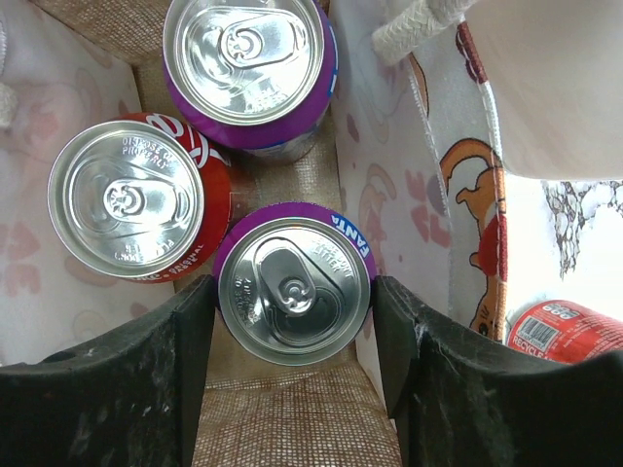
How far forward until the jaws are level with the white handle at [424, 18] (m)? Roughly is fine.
0.03 meters
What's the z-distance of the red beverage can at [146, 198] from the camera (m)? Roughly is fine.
0.13 meters
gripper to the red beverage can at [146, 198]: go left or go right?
Left
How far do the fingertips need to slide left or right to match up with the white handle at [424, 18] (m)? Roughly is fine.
0.04 meters right
